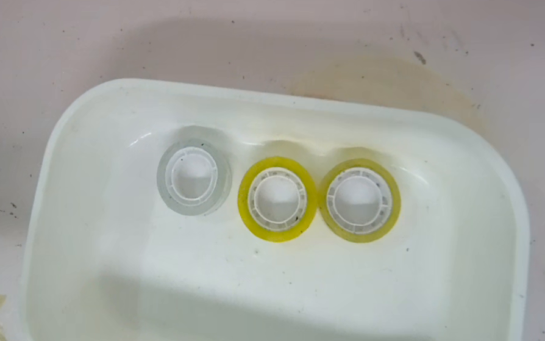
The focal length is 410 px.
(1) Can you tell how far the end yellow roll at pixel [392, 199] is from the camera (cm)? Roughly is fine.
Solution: 26
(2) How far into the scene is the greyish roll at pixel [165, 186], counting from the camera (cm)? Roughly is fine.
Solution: 27
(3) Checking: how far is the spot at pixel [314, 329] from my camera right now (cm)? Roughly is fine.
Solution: 26
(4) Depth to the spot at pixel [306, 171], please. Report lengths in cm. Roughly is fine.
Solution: 27
